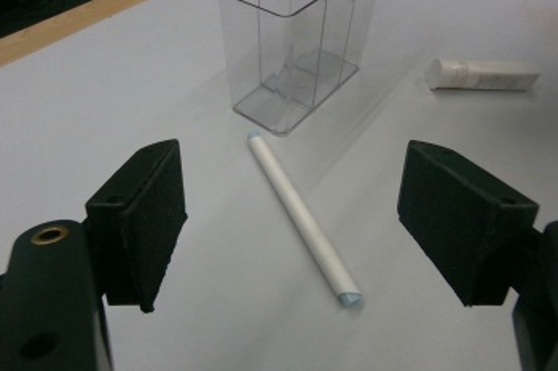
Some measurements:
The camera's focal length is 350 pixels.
Want the short white tube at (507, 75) closer to the image centre? Push it from which side, left or right? Format: JSON
Answer:
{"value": "right"}
If the camera pans right, will the short white tube drift toward the middle of the frame? Format: JSON
Answer:
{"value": "yes"}
